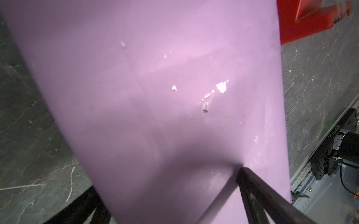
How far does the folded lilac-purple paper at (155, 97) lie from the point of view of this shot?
51 mm
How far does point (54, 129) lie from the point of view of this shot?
105 mm
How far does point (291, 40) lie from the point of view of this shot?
148 mm
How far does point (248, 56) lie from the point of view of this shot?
63 mm
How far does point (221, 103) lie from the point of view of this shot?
63 mm
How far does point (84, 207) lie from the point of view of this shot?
64 mm
